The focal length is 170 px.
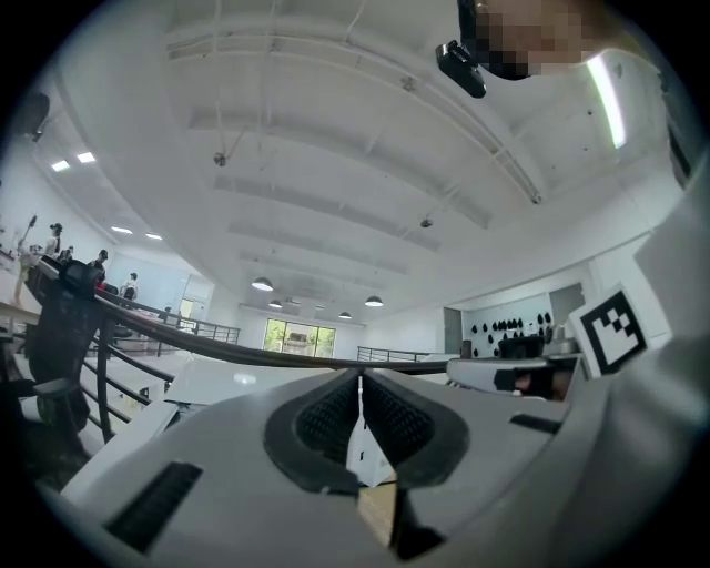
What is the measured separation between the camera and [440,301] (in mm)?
4111

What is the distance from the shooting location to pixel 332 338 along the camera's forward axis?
22.766 feet

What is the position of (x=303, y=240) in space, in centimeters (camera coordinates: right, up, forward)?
(-149.9, 119.0, 445.1)

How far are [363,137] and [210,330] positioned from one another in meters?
6.201

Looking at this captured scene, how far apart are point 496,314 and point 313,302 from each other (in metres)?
6.534

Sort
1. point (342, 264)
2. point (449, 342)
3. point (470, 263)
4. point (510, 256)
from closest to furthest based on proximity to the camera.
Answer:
point (510, 256) < point (470, 263) < point (449, 342) < point (342, 264)

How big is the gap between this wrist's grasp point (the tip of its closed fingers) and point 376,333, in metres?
7.242

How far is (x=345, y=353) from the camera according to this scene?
6938 mm

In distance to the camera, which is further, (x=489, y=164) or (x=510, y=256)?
(x=510, y=256)

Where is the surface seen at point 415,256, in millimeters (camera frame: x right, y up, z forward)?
(1700, 759, 4686)

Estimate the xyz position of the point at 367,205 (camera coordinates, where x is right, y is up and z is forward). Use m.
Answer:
(0.215, 1.574, 3.220)

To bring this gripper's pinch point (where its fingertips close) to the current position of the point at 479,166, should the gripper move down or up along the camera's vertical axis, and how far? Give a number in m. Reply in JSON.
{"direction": "up", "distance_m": 1.852}

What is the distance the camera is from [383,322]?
677.2 cm

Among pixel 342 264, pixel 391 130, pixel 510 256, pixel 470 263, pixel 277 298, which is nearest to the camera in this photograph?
pixel 391 130

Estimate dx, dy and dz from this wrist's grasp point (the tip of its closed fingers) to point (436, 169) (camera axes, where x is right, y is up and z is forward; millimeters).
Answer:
(1244, 1852, 2081)

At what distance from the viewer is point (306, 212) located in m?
3.470

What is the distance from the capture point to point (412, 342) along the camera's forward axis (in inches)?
201.73

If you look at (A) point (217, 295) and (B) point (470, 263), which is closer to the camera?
(B) point (470, 263)

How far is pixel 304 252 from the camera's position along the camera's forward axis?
4796 mm

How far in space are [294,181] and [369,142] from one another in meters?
1.567

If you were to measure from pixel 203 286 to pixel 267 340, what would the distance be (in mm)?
3097

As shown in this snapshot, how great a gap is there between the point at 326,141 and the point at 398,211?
6.295 ft

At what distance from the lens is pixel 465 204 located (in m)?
2.723

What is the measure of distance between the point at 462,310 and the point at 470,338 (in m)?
1.009

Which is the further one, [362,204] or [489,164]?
[362,204]

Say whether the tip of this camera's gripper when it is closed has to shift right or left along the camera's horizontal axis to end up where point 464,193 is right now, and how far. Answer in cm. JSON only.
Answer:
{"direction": "right", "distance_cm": 192.0}

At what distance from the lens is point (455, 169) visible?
2.099 meters
